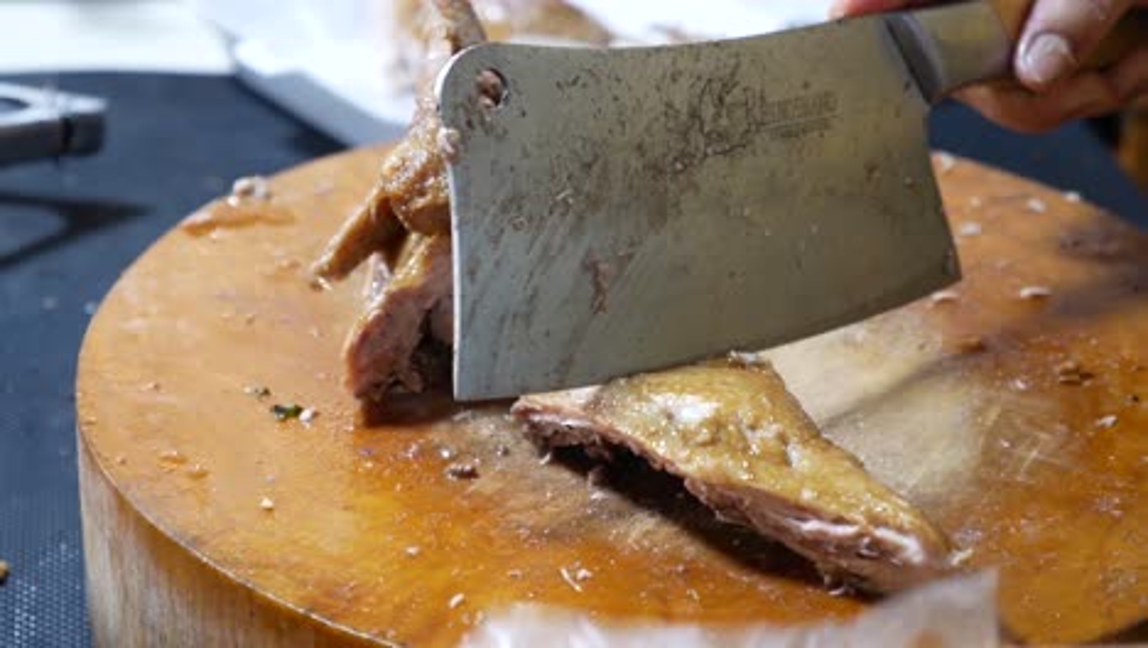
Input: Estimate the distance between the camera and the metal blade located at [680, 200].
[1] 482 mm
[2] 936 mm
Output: [2]
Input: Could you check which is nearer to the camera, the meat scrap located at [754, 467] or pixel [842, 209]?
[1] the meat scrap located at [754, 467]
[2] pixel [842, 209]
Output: [1]
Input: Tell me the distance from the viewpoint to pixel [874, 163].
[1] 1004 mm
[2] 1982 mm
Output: [1]
